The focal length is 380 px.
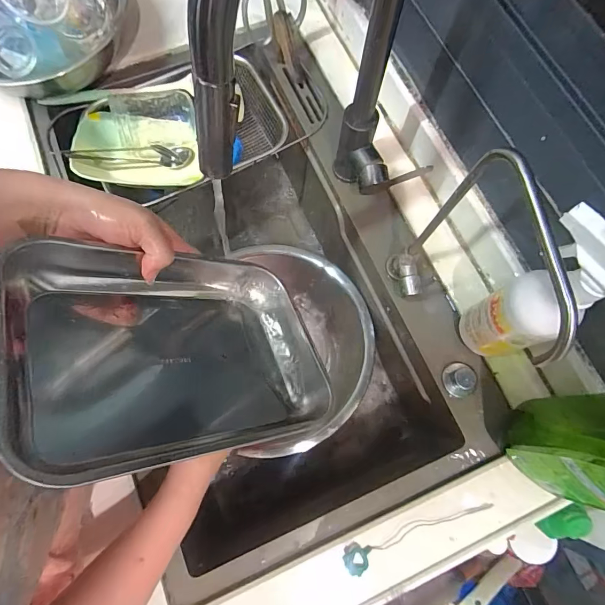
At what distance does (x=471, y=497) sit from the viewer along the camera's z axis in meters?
0.45

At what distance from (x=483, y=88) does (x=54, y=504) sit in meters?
0.57

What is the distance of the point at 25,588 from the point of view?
0.26 m

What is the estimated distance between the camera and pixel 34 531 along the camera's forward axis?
266mm

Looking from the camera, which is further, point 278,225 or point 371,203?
point 278,225

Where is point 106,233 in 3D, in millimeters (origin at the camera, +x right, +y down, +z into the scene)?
(-161, -56, 315)

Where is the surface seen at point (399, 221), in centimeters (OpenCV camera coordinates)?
(14.1, -11.8, 55.9)

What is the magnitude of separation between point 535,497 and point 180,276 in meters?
0.47

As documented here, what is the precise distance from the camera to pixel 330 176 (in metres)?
0.59

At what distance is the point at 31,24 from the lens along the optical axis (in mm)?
506

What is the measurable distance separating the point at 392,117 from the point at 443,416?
0.49 m

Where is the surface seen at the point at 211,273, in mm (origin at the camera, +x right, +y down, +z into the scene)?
(-96, -31, 406)

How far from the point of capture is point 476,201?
489 mm

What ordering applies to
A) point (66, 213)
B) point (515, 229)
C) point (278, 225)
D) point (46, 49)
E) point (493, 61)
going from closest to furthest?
point (66, 213) → point (493, 61) → point (515, 229) → point (46, 49) → point (278, 225)

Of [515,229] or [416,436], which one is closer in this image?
[515,229]

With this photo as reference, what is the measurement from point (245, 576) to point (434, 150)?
0.58m

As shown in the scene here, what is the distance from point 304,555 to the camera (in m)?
0.43

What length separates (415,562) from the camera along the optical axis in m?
0.42

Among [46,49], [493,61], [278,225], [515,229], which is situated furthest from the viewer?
[278,225]

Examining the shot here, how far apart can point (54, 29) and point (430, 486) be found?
2.507 feet

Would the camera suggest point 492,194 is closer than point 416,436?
Yes

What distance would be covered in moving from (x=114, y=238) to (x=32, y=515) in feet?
0.68

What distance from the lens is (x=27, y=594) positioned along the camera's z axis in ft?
0.84
